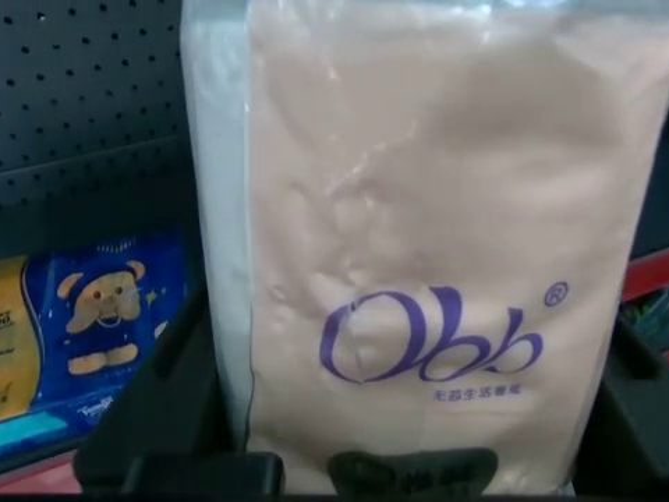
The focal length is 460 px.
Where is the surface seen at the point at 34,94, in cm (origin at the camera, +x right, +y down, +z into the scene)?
(-28.7, -15.0, 45.1)

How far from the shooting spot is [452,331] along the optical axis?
0.075 metres

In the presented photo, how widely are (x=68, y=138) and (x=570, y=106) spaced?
0.535m

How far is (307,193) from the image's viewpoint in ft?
0.226

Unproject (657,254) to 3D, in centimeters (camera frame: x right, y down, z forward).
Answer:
(32.6, 0.4, 44.6)

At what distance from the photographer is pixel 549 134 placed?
66 millimetres

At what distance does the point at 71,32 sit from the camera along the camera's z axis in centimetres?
42.6

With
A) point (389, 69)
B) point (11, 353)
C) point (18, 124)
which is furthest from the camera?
point (18, 124)

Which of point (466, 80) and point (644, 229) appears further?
point (644, 229)

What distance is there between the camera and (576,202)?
0.229ft

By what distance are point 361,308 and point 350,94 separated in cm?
3.3

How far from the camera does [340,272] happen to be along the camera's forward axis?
0.238ft

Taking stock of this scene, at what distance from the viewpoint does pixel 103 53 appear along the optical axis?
1.462 feet

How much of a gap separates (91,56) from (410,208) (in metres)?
0.480

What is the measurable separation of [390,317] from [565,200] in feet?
0.108

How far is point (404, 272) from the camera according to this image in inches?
2.85

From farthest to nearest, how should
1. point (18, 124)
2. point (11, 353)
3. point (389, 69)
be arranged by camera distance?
1. point (18, 124)
2. point (11, 353)
3. point (389, 69)

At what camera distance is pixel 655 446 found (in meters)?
0.071

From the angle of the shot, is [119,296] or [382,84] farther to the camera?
[119,296]

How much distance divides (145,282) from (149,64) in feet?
0.776

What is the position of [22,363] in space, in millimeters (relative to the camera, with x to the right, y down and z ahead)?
(-212, 77, 318)

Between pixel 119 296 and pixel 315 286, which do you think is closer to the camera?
pixel 315 286
